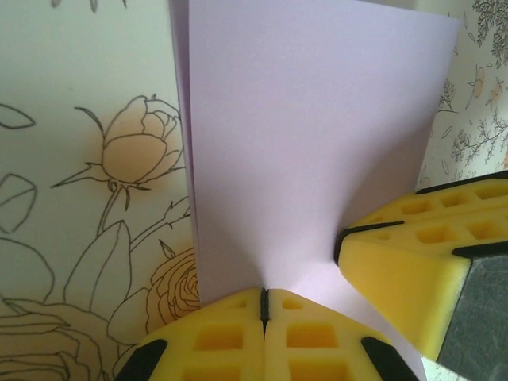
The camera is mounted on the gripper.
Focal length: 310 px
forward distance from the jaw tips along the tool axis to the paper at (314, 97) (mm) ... 23
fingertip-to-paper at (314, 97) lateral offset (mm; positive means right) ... +15
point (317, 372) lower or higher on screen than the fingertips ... lower
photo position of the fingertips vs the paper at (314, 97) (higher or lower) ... lower
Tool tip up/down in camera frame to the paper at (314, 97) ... up
